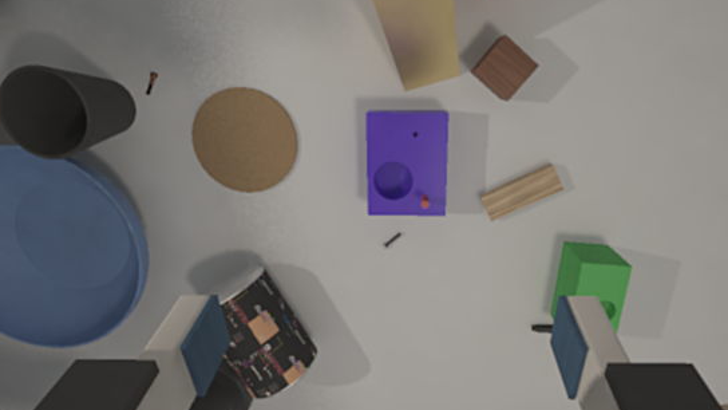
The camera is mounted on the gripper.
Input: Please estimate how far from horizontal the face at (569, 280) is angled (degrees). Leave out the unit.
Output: 90
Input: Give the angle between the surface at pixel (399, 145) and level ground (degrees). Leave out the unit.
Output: 0
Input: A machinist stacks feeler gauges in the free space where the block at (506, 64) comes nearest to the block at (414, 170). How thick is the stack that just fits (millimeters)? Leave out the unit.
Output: 39
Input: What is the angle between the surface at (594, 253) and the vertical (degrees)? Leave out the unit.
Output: 0
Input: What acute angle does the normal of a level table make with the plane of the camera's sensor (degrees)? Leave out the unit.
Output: 72
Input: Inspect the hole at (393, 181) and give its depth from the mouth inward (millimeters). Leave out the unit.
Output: 22
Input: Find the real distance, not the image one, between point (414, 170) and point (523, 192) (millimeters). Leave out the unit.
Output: 108
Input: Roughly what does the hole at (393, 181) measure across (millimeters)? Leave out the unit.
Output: 35
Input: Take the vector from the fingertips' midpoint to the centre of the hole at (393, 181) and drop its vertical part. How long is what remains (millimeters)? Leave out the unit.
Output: 23
